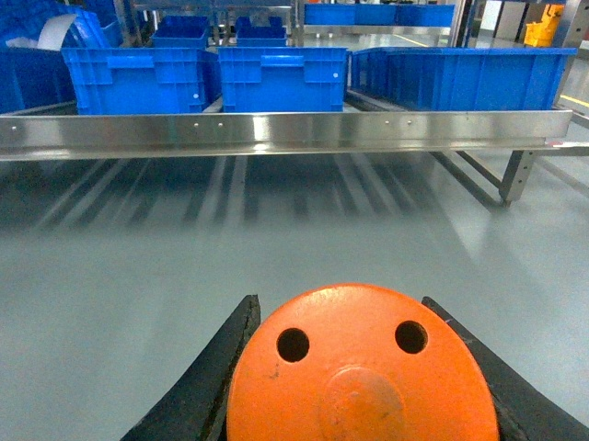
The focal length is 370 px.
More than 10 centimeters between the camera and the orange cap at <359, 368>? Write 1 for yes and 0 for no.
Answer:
0
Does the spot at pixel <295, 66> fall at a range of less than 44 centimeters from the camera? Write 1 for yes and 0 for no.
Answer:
0
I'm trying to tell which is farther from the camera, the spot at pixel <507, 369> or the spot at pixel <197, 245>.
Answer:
The spot at pixel <197, 245>.
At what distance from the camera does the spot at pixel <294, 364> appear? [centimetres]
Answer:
Approx. 6.6 centimeters.
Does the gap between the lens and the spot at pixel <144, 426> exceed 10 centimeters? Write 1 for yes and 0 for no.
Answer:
0
